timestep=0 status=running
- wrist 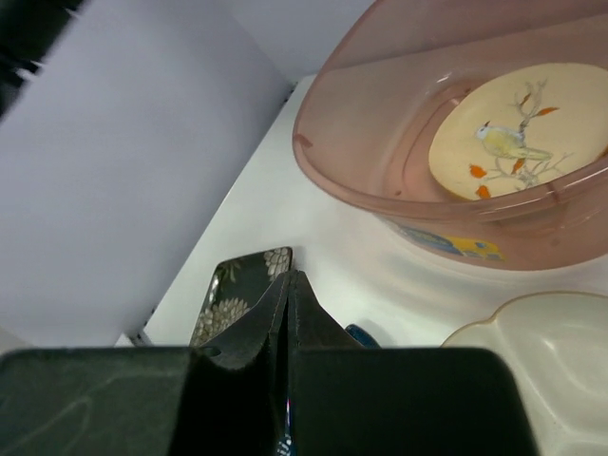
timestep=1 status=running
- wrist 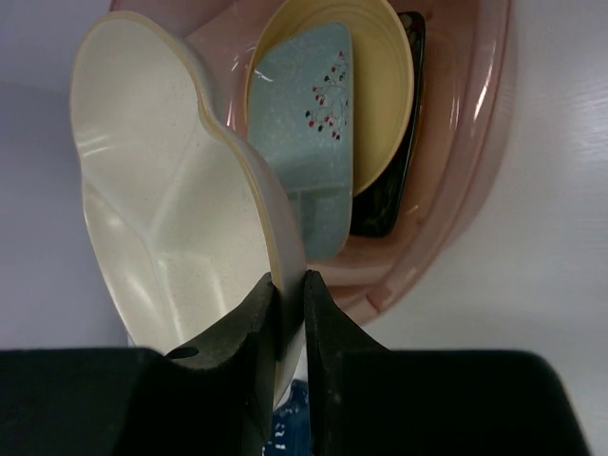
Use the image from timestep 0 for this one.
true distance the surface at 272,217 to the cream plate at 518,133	16.1 inches
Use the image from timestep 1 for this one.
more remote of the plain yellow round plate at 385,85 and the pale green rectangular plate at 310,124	The pale green rectangular plate
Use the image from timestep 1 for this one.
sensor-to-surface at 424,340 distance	13.6 inches
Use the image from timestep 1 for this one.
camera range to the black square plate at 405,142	11.7 inches
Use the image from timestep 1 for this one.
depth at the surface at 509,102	11.3 inches
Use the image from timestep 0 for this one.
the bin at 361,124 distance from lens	21.2 inches
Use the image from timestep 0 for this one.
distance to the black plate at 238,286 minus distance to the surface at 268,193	-4.4 inches
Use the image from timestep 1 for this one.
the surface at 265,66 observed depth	14.8 inches
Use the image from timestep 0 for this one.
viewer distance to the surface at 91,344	31.2 inches
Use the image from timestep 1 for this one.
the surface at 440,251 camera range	12.9 inches
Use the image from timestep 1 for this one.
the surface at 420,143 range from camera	13.2 inches
